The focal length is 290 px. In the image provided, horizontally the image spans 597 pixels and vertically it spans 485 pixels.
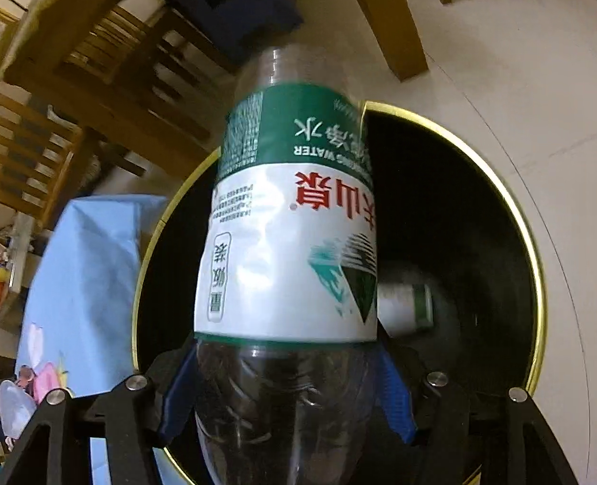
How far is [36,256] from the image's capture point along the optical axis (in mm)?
1061

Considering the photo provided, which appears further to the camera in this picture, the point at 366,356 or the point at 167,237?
the point at 167,237

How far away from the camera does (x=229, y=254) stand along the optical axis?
0.088 meters

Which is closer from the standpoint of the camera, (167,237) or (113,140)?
(167,237)

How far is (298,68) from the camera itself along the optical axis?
0.106m

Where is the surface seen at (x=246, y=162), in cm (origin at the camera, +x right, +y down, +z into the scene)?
(-1.7, -2.7, 9.6)

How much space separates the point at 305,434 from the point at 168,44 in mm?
1492

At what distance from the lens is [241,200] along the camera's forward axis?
9.2 centimetres

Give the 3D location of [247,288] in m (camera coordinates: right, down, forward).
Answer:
(-0.014, 0.013, 0.081)

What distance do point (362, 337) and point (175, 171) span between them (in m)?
0.896

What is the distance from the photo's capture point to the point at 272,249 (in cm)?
8.4

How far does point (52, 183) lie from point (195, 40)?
79.7 centimetres

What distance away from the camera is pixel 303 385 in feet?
0.243

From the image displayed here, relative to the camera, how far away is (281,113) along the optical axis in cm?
9.6

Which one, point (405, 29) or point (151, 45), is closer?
point (405, 29)

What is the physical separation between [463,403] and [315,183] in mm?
78

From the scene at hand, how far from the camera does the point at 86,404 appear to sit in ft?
0.194
